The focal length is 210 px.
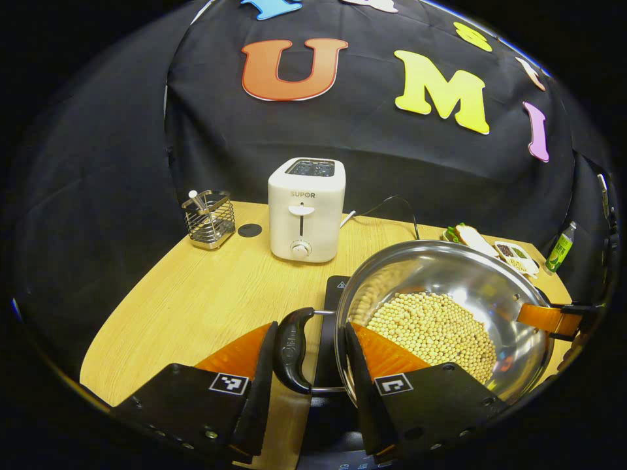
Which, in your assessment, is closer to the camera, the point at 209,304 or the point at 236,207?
the point at 209,304

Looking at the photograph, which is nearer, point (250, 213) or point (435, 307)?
point (435, 307)

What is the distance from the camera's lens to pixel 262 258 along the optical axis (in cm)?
35.7

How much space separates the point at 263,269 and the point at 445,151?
0.622 m

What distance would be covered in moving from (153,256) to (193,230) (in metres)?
0.357

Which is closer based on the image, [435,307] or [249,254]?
[435,307]

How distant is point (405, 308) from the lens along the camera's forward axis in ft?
0.666

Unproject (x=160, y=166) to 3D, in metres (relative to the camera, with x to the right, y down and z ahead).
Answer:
(-0.481, -0.246, 0.494)

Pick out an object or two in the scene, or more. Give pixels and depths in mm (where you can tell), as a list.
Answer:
- induction cooktop (329, 326)
- pot (443, 307): 204 mm

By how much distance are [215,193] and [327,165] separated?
0.774 feet

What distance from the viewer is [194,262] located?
328 millimetres

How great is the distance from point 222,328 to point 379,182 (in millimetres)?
561

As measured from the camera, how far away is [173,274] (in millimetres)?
294

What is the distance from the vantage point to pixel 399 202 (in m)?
0.596

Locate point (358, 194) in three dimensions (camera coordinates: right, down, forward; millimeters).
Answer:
(132, -136, 600)

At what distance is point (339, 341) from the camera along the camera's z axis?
119 millimetres

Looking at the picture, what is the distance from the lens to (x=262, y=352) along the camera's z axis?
98 mm

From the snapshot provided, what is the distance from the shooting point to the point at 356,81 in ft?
1.401
